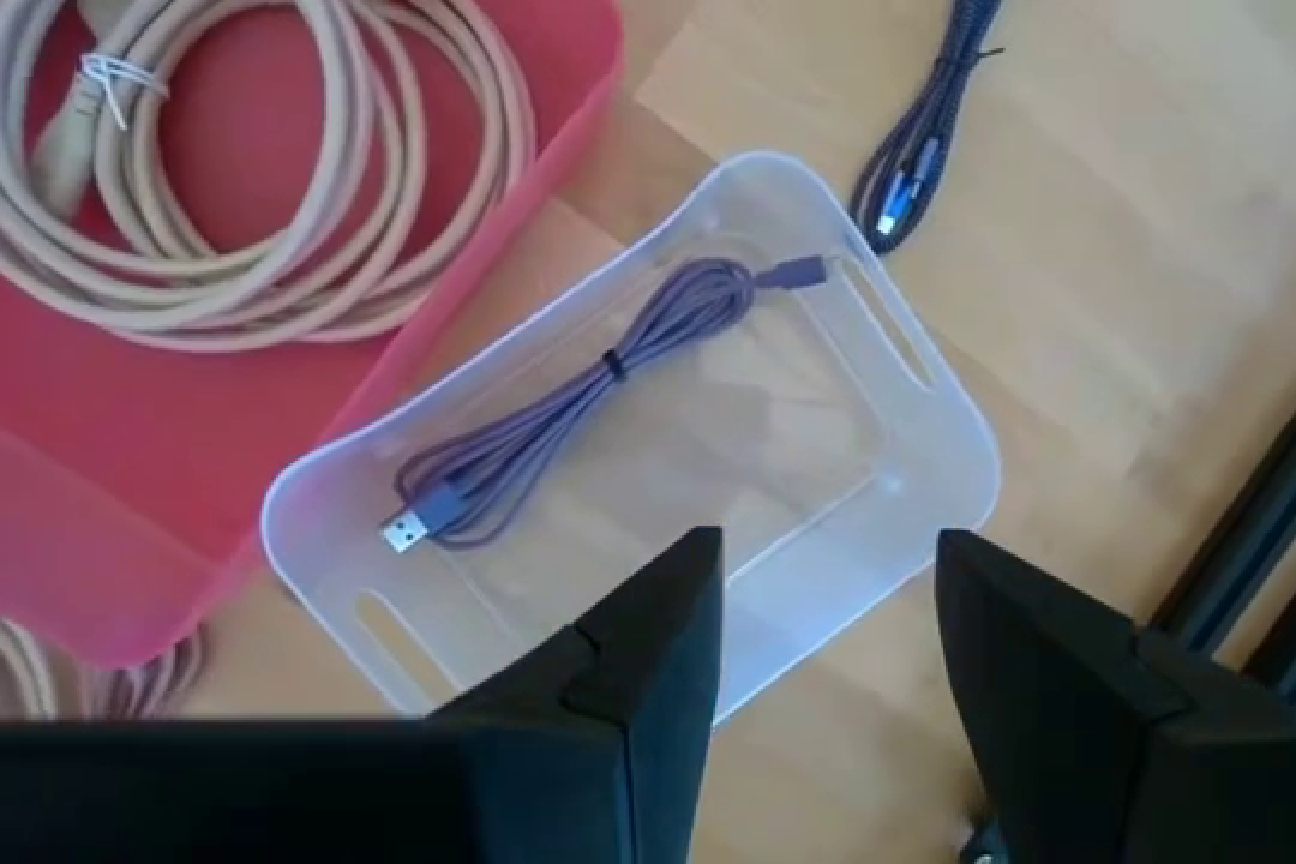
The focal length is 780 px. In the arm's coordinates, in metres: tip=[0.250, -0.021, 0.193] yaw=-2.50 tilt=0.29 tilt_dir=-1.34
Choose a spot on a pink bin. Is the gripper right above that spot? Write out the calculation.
Pink bin: pixel (152, 435)
Going straight down, the gripper lands at: (730, 426)
Gap right in the image ≈ -0.216 m
Gap up in the image ≈ 0.000 m
Image right, in the arm's axes = (cos(yaw), sin(yaw)) = (cos(-2.50), sin(-2.50)) = (-0.801, -0.598)
Image up, in the arm's axes = (-sin(yaw), cos(yaw)) = (0.598, -0.801)
Move = gap right · image right + gap up · image up = -0.216 · (-0.801, -0.598) + 0.000 · (0.598, -0.801) = (0.173, 0.129) m
Target = tip + move = (0.250, -0.021) + (0.173, 0.129) = (0.423, 0.108) m
Distance to move = √(0.173² + 0.129²) = 0.216 m
Lined up (within 0.02 m)? 0.216 ≥ 0.02, so no
